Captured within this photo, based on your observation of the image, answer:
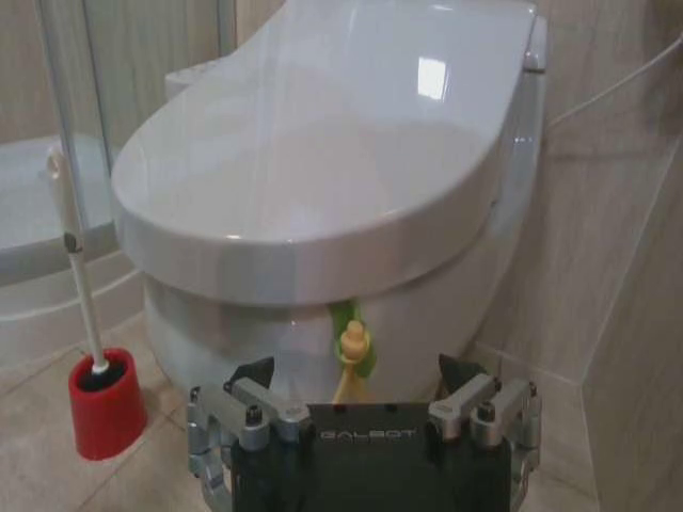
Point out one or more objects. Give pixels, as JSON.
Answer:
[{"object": "toilet brush", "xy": [73, 250]}, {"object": "yellow-green tag", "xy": [350, 344]}]

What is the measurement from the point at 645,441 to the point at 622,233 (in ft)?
0.849

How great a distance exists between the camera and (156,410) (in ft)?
1.820

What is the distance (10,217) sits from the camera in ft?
2.099

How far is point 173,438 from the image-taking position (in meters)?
0.520

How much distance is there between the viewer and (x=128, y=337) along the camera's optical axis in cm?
67.4

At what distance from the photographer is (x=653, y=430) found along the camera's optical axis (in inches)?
18.53

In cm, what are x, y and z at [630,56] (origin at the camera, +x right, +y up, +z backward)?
(46.6, 24.9, -56.3)

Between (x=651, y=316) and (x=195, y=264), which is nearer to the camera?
(x=195, y=264)

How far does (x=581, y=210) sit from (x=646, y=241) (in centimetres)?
10.3

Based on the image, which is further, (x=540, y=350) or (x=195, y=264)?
(x=540, y=350)

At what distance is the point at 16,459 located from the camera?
18.54 inches

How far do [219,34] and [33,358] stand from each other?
69.3cm

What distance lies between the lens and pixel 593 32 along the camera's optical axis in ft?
1.927

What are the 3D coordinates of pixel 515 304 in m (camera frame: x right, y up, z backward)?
(0.354, -0.071, -0.715)

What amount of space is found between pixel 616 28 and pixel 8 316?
1.149 metres

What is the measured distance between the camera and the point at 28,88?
2.050 ft
